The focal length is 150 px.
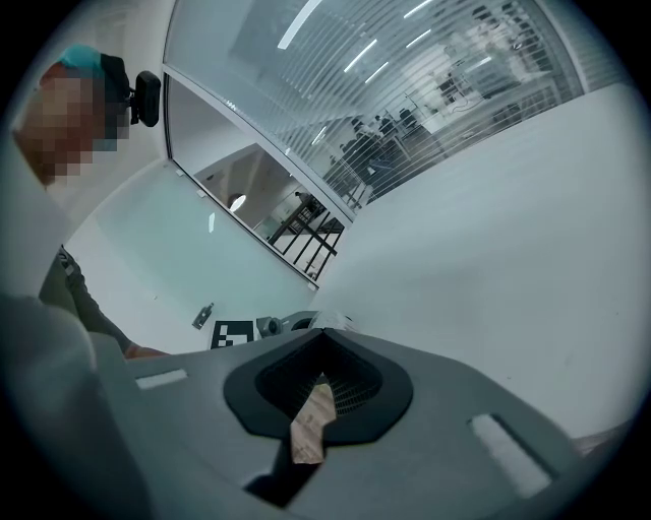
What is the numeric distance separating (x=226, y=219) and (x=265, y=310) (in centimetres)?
88.1

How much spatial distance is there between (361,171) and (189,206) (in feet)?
4.636

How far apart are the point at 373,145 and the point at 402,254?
1.392 ft

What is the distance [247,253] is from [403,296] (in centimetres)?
133.2

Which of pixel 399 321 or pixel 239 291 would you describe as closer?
pixel 399 321

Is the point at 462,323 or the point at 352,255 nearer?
the point at 462,323

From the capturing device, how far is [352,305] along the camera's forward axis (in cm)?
29.6

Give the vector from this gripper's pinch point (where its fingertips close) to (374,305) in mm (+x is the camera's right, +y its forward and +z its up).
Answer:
(93, 149, -38)

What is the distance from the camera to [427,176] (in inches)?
15.86

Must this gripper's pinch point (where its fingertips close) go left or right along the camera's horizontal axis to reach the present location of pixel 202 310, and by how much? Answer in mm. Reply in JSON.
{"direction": "left", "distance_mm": 906}

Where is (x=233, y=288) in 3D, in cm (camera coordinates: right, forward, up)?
(-75.1, 111.6, -28.8)

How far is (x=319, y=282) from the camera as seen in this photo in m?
2.020

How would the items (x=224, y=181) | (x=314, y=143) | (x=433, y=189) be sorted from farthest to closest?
(x=224, y=181) > (x=314, y=143) > (x=433, y=189)

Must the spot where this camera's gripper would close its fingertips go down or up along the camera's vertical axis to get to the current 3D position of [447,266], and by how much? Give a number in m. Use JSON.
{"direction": "up", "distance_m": 0.034}

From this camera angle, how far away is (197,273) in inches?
38.53

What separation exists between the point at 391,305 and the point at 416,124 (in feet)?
1.737

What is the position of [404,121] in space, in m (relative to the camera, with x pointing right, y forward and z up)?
(0.245, 0.360, 0.416)

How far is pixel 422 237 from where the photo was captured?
10.68 inches

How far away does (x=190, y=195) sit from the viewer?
41.64 inches

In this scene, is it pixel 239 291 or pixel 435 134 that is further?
pixel 239 291

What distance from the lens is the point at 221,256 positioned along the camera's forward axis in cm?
112.4

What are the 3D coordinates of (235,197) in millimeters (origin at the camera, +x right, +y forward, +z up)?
(-2037, 3044, 1263)

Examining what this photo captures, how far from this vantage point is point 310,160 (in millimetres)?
607

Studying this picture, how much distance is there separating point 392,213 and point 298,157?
0.480m

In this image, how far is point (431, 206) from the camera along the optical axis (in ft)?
1.002

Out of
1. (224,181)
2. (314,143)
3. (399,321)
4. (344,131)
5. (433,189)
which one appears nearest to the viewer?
(399,321)

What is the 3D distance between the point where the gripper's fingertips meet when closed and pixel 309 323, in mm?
142
